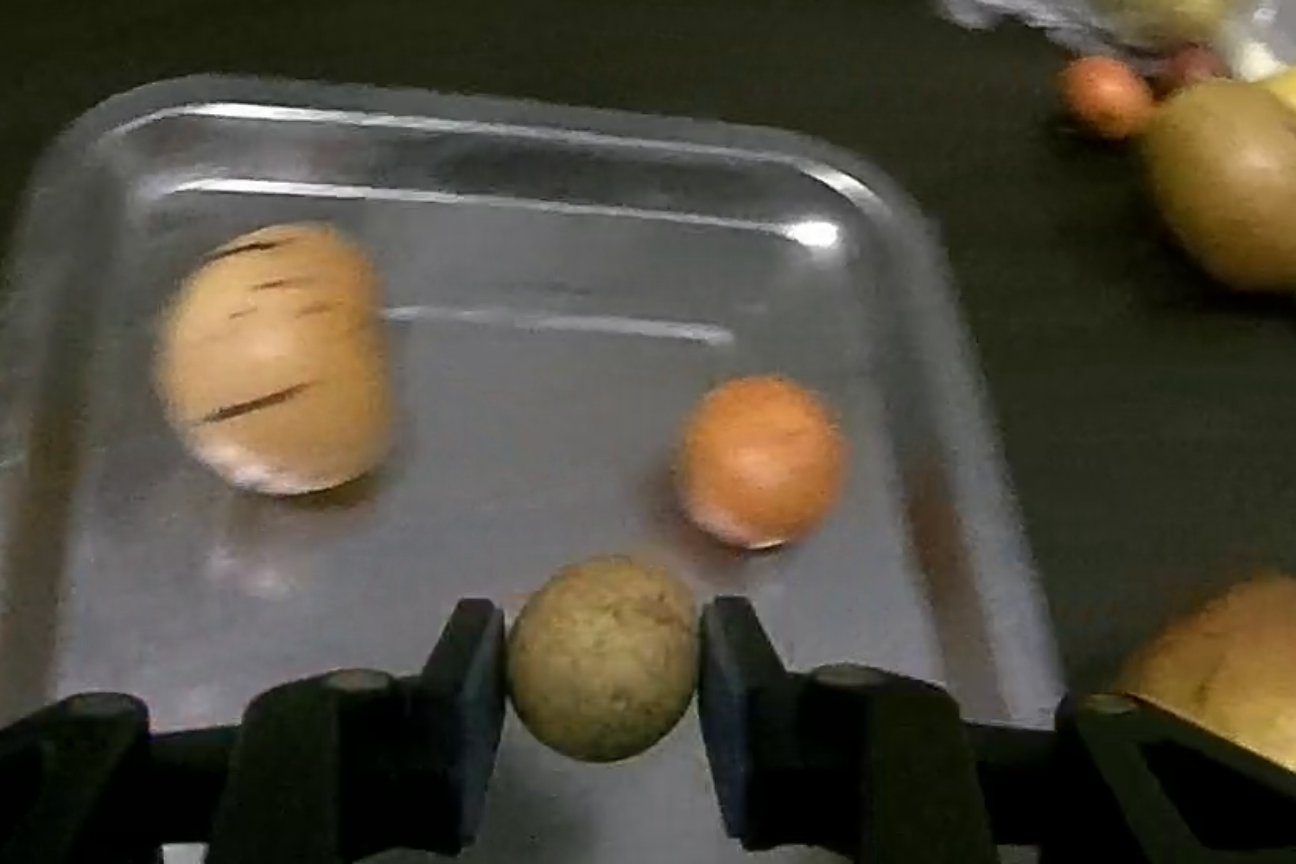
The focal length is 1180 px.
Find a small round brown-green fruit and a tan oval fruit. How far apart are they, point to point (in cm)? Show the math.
Small round brown-green fruit: pixel (597, 698), depth: about 13.3 cm
Tan oval fruit: pixel (272, 356), depth: about 18.7 cm
Difference in the image plane: about 6.6 cm
Depth difference = 18.7 - 13.3 = 5.4 cm
Distance = sqrt(difference in the image plane^2 + depth difference^2) = sqrt(6.6^2 + 5.4^2) = 8.5 cm
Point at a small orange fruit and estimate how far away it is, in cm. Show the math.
Pixel: (761, 456)
Edges: (741, 552), (780, 378)
Apparent span = sqrt((780 - 741)^2 + (552 - 378)^2) = 178 px
Physical span: about 3.4 cm
Distance from the camera = focal length * physical span / apparent span = 1180 * 3.4 / 178 = 22.5 cm
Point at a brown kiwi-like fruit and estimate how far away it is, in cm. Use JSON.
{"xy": [1244, 185], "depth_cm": 28.5}
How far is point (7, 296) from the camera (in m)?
0.210
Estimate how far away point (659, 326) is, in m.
0.260
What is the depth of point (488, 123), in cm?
26.5
